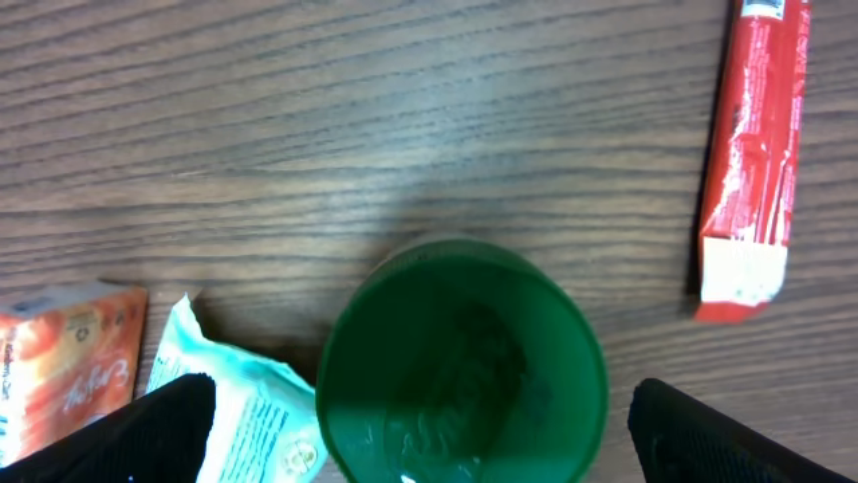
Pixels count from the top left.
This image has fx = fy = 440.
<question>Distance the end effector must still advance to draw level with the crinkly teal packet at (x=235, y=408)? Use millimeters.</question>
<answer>Around 45 millimeters to go.</answer>
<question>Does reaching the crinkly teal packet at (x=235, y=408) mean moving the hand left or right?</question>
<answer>Should be left.</answer>
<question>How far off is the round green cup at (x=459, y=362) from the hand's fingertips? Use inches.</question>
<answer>Roughly 0.5 inches.</answer>
